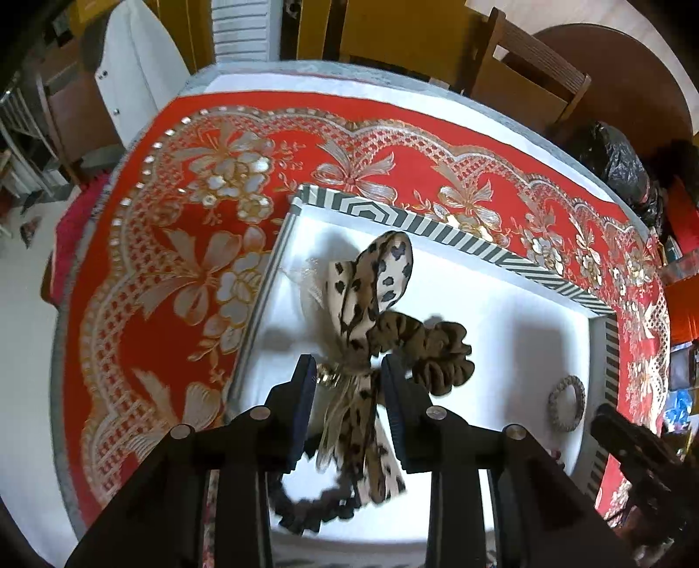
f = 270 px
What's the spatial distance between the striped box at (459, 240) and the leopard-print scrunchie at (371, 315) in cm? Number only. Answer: 8.5
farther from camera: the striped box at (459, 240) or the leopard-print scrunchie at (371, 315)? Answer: striped box
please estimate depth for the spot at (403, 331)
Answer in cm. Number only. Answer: 15.2
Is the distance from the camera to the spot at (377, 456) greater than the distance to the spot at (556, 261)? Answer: no
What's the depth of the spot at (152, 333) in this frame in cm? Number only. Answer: 14.2
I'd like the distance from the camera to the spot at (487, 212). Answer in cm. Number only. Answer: 22.2
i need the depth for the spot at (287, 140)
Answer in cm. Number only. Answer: 20.6
